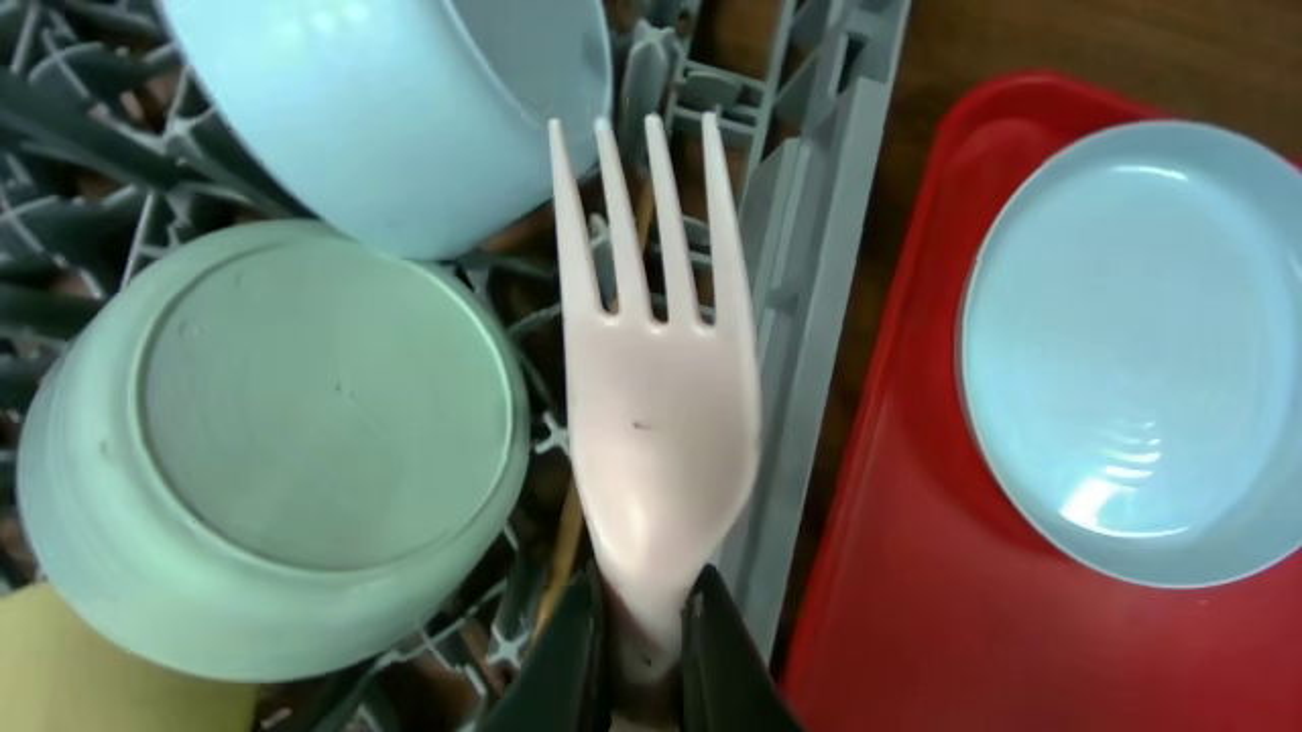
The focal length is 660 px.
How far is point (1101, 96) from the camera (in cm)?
26.9
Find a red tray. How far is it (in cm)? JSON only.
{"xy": [965, 633], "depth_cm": 26.8}
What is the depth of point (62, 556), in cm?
13.6
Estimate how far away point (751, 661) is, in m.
0.066
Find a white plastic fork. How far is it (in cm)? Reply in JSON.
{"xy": [662, 377], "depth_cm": 9.0}
